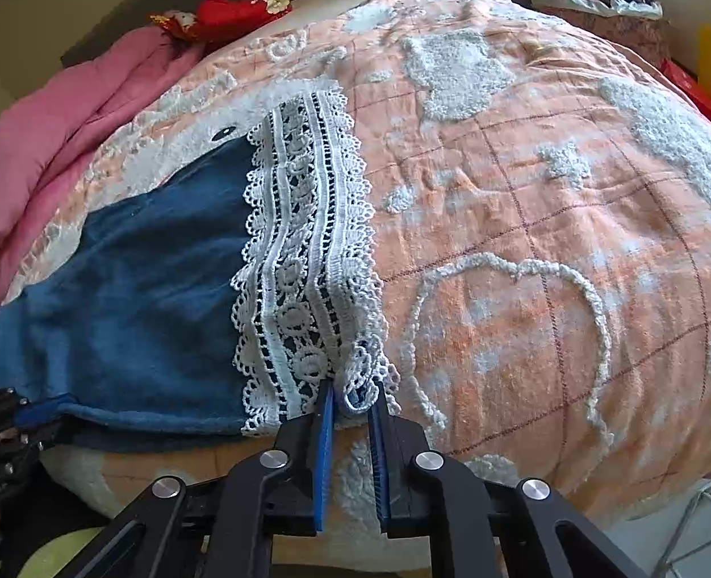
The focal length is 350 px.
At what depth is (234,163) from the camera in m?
0.219

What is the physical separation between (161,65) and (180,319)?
45.18 inches

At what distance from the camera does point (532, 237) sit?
0.441 feet

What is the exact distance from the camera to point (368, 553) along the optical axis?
0.126 metres

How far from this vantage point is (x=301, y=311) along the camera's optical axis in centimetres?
13.2

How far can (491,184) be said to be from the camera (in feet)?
0.513

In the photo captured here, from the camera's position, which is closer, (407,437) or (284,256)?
(407,437)

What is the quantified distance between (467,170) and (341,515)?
17.3 centimetres

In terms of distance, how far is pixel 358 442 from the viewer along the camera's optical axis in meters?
0.126

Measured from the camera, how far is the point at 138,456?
16.3 cm

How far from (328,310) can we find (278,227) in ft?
0.215

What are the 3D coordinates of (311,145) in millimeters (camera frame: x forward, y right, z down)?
(190, -25, -84)

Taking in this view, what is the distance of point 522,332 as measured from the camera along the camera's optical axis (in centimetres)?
11.9

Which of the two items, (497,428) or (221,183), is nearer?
(497,428)

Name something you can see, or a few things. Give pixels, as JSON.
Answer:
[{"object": "pink quilt", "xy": [32, 159]}, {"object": "lace hem", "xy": [310, 250]}]

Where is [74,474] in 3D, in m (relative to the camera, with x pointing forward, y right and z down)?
(0.188, -0.236, 0.152)

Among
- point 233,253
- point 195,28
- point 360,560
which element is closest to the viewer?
point 360,560

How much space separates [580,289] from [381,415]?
0.301 ft
